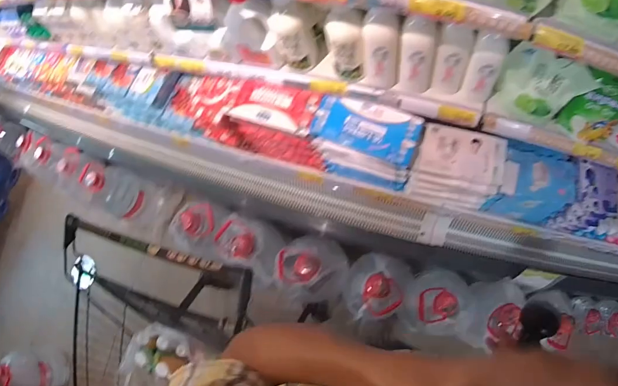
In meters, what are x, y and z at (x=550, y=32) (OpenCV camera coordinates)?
(0.389, -0.235, 0.431)

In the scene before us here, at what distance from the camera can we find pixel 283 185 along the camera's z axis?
1238mm

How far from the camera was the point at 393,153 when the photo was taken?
821 mm

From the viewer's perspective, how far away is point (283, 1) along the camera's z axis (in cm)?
64.1

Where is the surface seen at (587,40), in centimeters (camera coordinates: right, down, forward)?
(45.7, -22.1, 40.8)

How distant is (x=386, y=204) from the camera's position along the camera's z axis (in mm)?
1123

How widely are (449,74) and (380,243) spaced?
0.708m

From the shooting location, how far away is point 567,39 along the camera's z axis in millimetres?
425

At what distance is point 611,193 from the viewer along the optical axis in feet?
2.329

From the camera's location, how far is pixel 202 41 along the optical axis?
807 millimetres

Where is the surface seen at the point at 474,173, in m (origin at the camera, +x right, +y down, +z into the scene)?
(0.408, -0.037, 0.819)

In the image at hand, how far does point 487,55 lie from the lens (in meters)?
0.590

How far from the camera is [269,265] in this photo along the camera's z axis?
1170 mm
